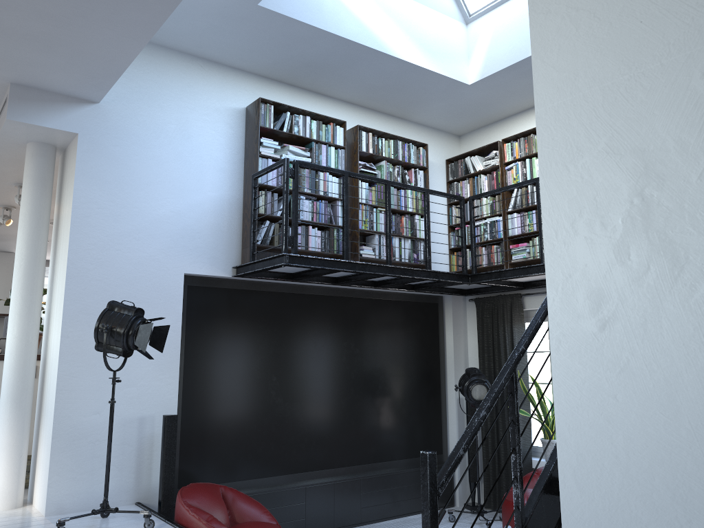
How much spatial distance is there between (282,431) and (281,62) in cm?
360

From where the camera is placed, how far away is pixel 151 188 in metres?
5.40

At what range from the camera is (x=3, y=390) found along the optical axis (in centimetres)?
490

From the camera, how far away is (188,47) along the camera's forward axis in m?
5.68

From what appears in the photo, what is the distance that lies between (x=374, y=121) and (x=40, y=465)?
15.6 ft

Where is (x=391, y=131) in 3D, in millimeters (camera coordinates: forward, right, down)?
(7263, 471, -1287)

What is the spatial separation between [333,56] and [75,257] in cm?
296

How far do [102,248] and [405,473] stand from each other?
3966 millimetres

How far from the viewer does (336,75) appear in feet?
20.6

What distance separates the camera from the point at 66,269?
4876 mm

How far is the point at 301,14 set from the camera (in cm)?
527

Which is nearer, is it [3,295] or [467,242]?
[467,242]

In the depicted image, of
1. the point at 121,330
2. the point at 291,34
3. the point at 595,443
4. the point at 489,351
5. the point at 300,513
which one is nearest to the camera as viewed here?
the point at 595,443

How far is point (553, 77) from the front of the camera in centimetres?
128

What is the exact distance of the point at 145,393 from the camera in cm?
509

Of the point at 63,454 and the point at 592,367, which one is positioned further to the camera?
the point at 63,454

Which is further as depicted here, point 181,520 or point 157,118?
point 157,118

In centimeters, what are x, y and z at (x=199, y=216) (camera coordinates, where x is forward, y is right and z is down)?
(562, -141, -21)

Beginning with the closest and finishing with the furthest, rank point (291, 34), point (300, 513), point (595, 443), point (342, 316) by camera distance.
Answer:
point (595, 443), point (291, 34), point (300, 513), point (342, 316)

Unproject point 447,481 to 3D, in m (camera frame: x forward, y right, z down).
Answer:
(2.09, 0.33, 0.83)

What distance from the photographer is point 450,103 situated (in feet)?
22.8

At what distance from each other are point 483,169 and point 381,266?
2288mm

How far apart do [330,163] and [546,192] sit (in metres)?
5.12
